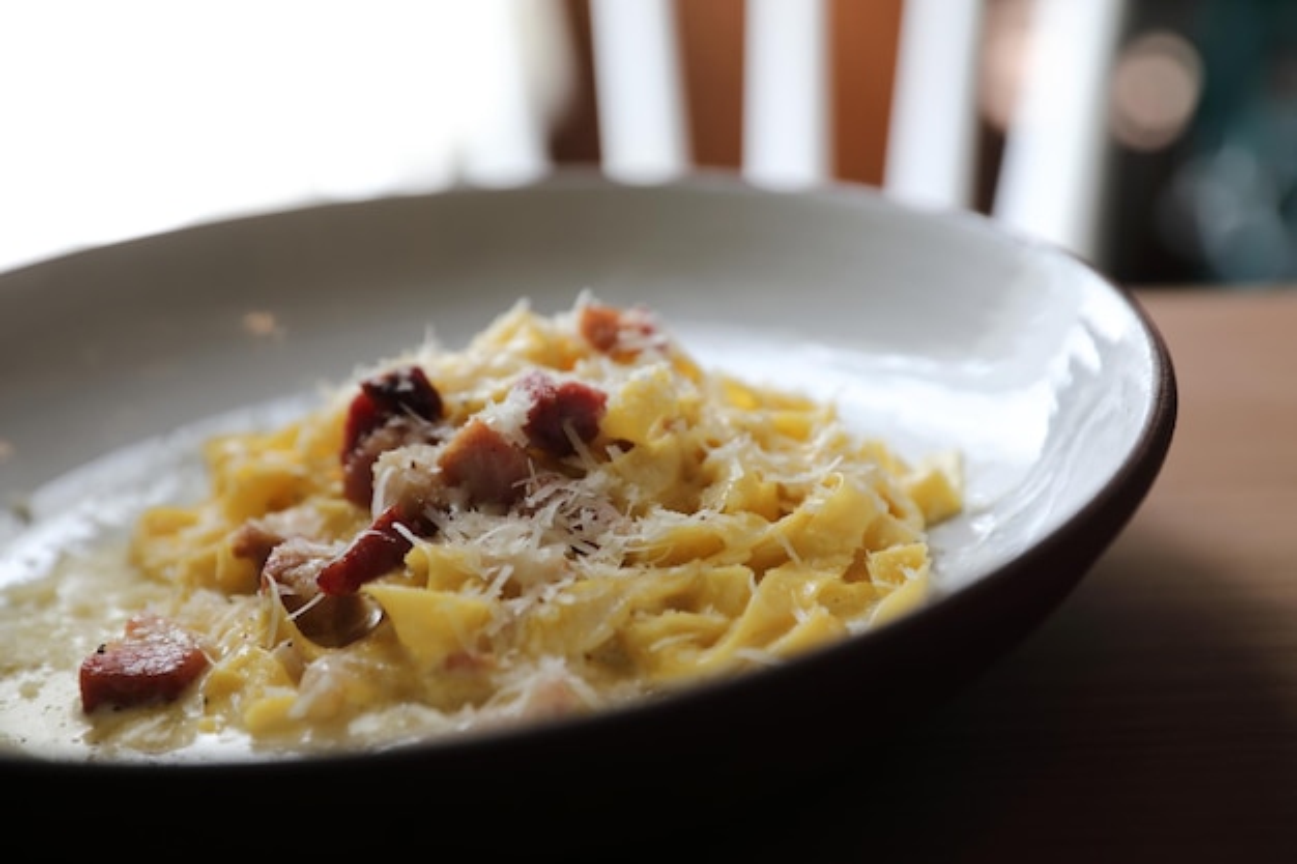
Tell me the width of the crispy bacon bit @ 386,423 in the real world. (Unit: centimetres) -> around 1.4 cm
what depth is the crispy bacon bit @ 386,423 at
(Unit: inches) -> around 12.8 in
